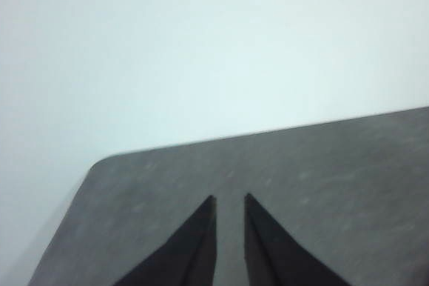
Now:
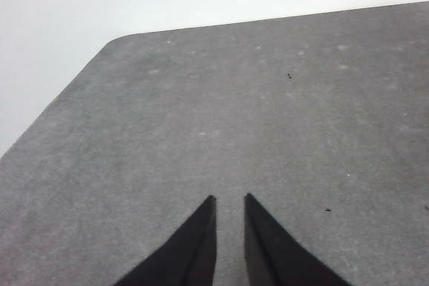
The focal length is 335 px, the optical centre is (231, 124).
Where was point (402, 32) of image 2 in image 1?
[350, 155]
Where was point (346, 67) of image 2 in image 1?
[306, 200]
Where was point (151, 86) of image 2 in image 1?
[137, 227]
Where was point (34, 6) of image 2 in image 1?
[21, 139]
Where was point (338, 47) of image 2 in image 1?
[298, 172]
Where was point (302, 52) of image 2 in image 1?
[268, 180]
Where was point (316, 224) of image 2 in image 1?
out of view
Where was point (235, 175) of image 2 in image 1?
out of view
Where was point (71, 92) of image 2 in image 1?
[62, 237]
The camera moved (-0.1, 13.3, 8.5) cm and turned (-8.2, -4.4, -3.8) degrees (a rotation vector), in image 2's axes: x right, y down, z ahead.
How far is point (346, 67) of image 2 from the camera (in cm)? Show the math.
In image 1: (306, 200)
Lens distortion: small
Without the rotation = (306, 200) rotated by (8.2, 4.4, 3.8) degrees = (328, 157)
Parallax in y = 157 - 67 = 90 px
Pixels from centre = 157 - 124 = 33 px
Depth = (focal length * move down - pixels from centre * move ahead) / parallax = (335 * 13.3 - 33 * 8.5) / 90 = (4455.5 - 280.5) / 90 = 4175 / 90 = 46.4 cm
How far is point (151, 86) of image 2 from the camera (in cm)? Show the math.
In image 1: (137, 227)
Lens distortion: small
Without the rotation = (137, 227) rotated by (8.2, 4.4, 3.8) degrees = (162, 170)
Parallax in y = 170 - 86 = 84 px
Pixels from centre = 170 - 124 = 46 px
Depth = (focal length * move down - pixels from centre * move ahead) / parallax = (335 * 13.3 - 46 * 8.5) / 84 = (4455.5 - 391) / 84 = 4064.5 / 84 = 48.4 cm
